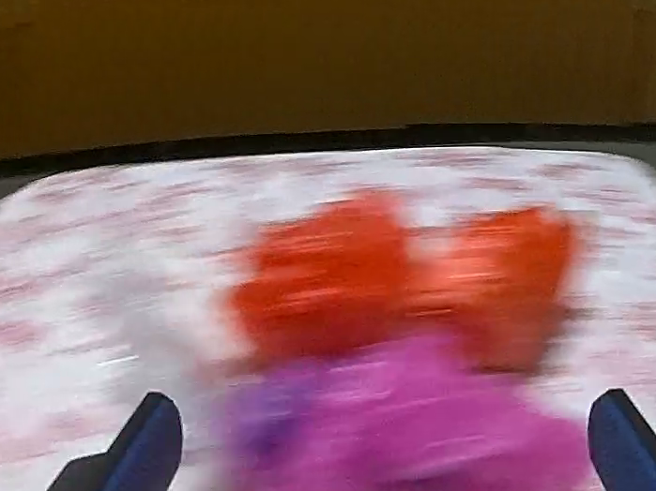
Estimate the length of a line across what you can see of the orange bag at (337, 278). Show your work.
Physical span: about 8.3 cm
Edges: (234, 318), (409, 251)
Span in pixels = sqrt((409 - 234)^2 + (318 - 251)^2) = 187 px
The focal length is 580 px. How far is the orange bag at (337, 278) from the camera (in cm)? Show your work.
Distance = focal length * physical span / span in pixels = 580 * 8.3 / 187 = 25.7 cm
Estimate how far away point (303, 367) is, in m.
0.204
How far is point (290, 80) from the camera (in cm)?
157.4
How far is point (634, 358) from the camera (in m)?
0.287
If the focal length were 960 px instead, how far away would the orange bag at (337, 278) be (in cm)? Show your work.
Distance = focal length * physical span / span in pixels = 960 * 8.3 / 187 = 42.6 cm
